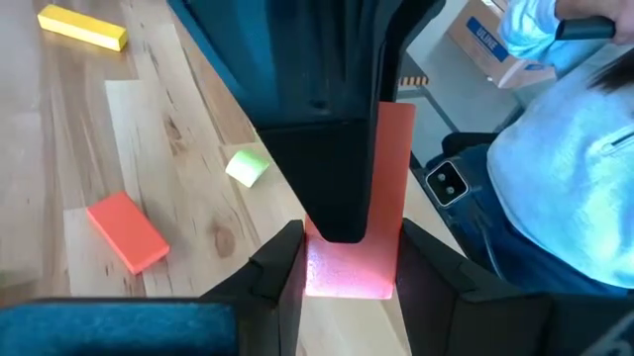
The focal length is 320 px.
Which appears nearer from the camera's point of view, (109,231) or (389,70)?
(389,70)

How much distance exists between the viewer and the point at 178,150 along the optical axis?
308 millimetres

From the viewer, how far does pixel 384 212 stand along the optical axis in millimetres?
93

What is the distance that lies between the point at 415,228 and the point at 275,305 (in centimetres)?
5.2

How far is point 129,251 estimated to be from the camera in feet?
0.762

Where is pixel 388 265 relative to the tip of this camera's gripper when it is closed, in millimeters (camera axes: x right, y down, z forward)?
(11, 6, -13)

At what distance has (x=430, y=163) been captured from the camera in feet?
1.381

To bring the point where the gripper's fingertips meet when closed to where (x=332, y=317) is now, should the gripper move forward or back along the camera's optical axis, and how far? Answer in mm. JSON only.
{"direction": "forward", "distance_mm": 162}

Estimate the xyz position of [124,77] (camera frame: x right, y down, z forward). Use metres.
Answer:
(-0.204, -0.108, 0.332)

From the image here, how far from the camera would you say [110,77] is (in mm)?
326

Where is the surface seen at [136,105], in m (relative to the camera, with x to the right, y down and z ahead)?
(-0.183, -0.076, 0.319)

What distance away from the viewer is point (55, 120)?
28.0cm

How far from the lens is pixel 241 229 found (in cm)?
28.6

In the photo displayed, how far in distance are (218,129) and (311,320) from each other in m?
0.212

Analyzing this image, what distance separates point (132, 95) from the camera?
324mm

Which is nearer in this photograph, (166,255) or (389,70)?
(389,70)

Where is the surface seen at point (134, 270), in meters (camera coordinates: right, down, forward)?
(-0.134, 0.065, 0.231)

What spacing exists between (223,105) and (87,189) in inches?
6.24

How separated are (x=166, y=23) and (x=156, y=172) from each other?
0.228 meters

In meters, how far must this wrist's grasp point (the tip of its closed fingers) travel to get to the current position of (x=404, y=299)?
0.028

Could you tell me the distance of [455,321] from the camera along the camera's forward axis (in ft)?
0.213

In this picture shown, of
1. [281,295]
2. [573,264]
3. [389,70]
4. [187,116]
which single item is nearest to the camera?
[281,295]

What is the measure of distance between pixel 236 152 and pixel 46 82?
0.185 meters

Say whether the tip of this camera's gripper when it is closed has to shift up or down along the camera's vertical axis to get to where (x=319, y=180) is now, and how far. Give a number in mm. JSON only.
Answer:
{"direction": "up", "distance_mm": 19}

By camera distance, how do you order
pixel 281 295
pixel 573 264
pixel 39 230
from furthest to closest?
pixel 573 264 → pixel 39 230 → pixel 281 295

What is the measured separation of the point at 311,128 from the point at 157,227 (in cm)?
24.3

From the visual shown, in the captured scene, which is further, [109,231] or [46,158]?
[46,158]
